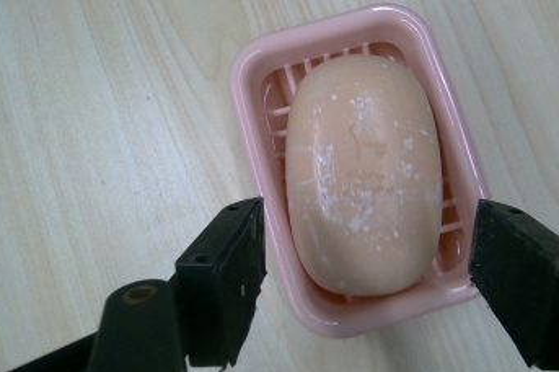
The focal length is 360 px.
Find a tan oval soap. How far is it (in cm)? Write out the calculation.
Position in the image: (364, 170)
Edge pixels: (363, 56), (363, 294)
Apparent size = 294 - 56 = 238 px
Actual size ~ 8.8 cm
Depth = focal length * actual size / apparent size = 360 * 8.8 / 238 = 13.3 cm
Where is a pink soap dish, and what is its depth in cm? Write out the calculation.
Position in the image: (380, 30)
Edge pixels: (321, 22), (407, 316)
Apparent size = sqrt((407 - 321)**2 + (316 - 22)**2) = 306 px
Actual size ~ 11.9 cm
Depth = focal length * actual size / apparent size = 360 * 11.9 / 306 = 14.0 cm
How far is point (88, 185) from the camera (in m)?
0.17
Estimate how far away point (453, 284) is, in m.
0.13
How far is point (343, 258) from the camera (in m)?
0.12
